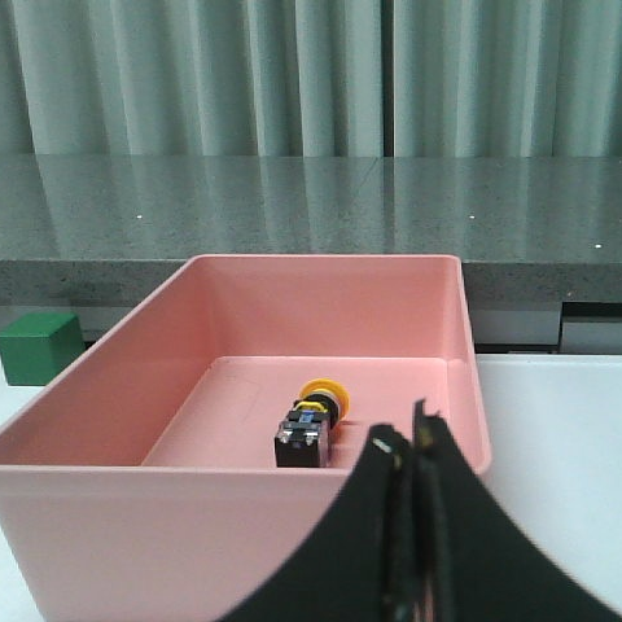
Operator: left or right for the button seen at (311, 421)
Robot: Hmm, left.
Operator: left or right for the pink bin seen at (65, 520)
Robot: Hmm, left.
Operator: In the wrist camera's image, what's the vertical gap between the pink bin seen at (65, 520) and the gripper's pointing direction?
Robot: Moving 12.8 cm down aligns it.
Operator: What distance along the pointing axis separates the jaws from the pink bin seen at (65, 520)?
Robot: It's 14.1 cm.
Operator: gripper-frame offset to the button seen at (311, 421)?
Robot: It's 6.3 cm left, 15.7 cm down and 27.1 cm forward in the gripper's frame.
